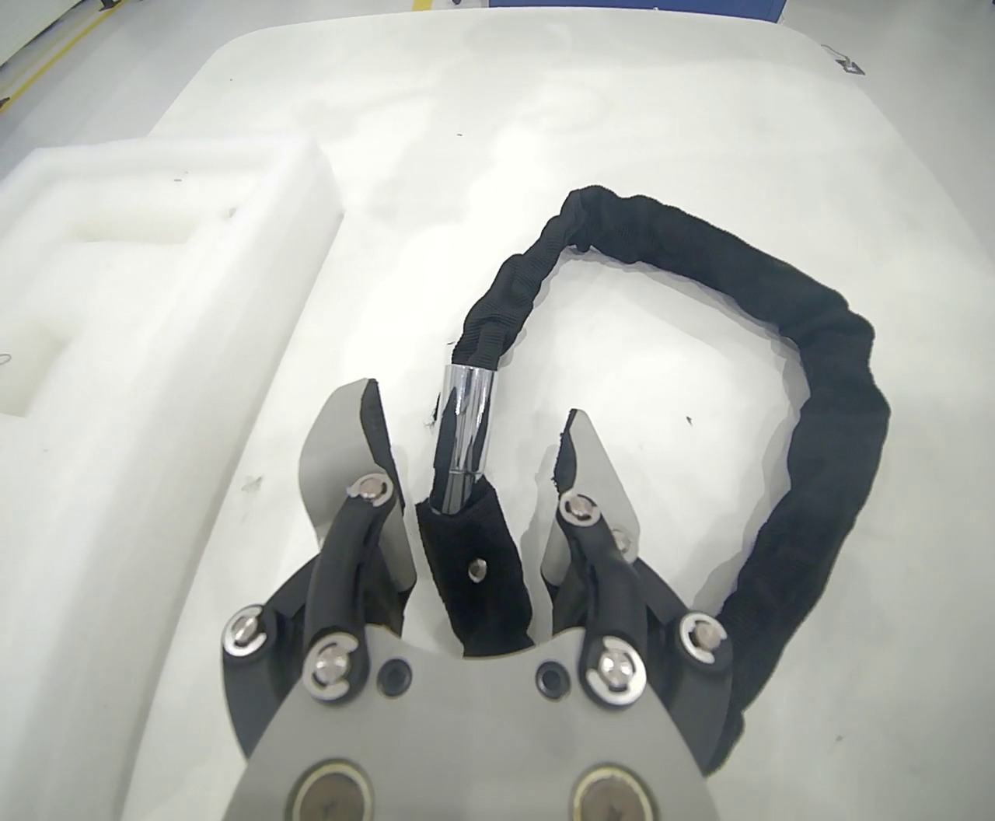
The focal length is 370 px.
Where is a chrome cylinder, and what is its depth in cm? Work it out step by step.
Location: (464, 403)
Endpoints: (452, 514), (470, 366)
Apparent size = sqrt((470 - 452)**2 + (514 - 366)**2) = 149 px
True size ~ 4.9 cm
Depth = focal length * true size / apparent size = 370 * 4.9 / 149 = 12.2 cm
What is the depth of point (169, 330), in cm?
14.2
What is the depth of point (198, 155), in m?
0.19
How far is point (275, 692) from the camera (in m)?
0.06
